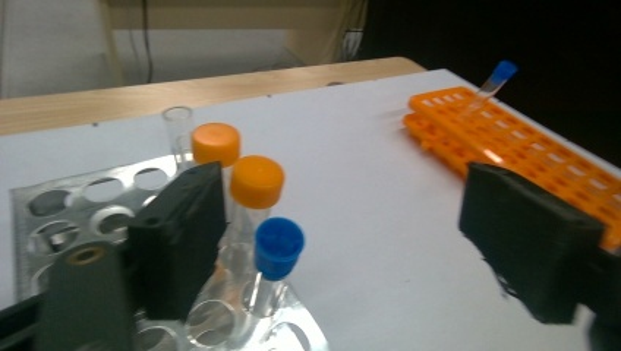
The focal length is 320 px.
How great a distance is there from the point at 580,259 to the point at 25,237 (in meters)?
0.20

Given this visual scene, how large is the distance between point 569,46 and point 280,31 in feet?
5.76

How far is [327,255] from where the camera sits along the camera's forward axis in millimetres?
255

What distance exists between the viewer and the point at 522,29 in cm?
101.4

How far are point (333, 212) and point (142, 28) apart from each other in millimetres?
1419

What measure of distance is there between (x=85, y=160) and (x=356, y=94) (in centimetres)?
34.7

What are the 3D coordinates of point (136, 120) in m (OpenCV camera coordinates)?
(-0.181, -0.058, 0.331)

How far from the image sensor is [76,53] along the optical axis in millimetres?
1745

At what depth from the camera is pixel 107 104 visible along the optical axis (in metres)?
0.38

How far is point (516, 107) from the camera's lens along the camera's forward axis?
1.08 meters

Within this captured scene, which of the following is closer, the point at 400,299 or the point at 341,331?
the point at 341,331

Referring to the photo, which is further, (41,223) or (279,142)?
(279,142)

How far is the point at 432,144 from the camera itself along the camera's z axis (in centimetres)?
37.8

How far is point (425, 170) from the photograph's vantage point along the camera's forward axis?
36.7 cm

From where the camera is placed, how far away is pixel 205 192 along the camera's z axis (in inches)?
3.16

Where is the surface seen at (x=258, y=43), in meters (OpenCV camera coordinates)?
(-0.368, -0.942, 2.254)

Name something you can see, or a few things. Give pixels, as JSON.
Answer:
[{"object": "uncapped clear tube", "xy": [176, 125]}, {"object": "blue-capped glass tube", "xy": [274, 256]}]

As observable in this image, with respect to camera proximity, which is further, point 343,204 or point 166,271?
point 343,204
